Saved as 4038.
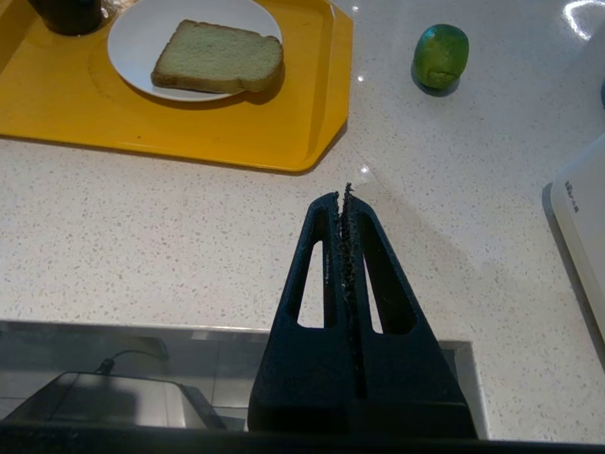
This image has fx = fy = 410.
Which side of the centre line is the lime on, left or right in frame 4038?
Right.
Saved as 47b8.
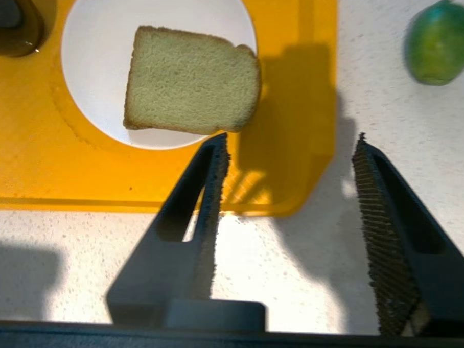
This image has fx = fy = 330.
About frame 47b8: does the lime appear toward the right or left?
Right.
